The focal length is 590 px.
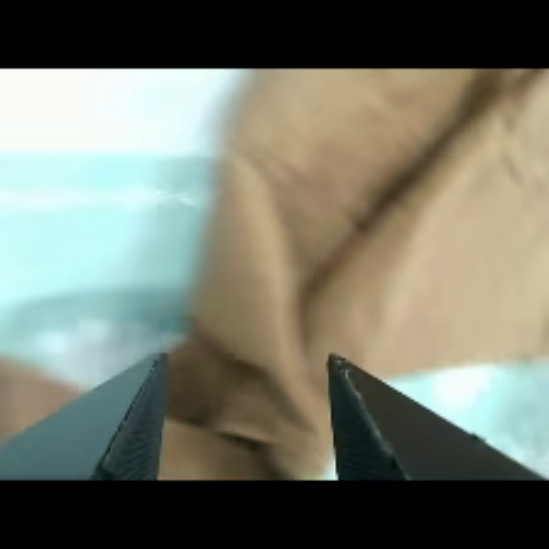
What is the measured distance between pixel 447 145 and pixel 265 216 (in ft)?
0.491

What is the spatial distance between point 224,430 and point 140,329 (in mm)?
72

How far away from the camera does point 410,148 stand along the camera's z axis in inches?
14.24

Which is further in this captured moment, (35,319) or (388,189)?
(388,189)

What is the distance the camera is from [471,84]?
379 millimetres

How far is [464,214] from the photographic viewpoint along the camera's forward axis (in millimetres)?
412

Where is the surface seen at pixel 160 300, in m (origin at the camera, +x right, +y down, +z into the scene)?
(-0.045, 0.008, 0.280)

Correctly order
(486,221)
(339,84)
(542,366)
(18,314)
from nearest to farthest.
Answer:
(18,314), (339,84), (486,221), (542,366)

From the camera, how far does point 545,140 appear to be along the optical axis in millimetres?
452

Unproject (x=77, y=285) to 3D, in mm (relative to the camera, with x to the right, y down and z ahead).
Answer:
(-76, 1, 252)

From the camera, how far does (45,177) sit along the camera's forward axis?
9.11 inches

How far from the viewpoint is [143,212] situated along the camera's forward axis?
0.860 feet

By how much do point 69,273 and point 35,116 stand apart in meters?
0.065

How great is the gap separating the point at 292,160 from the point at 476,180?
0.550ft

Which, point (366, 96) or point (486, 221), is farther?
point (486, 221)

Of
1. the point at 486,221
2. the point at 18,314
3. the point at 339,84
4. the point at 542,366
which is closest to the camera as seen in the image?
the point at 18,314

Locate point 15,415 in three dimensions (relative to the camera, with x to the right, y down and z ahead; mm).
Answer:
(-100, 55, 246)

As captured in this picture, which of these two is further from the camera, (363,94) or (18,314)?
(363,94)

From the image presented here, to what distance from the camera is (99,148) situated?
24.2cm

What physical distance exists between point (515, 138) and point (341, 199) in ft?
0.575

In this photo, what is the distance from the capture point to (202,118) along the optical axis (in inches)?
10.54

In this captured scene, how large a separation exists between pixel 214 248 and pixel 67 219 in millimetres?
76

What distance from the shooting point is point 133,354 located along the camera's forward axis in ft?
0.911
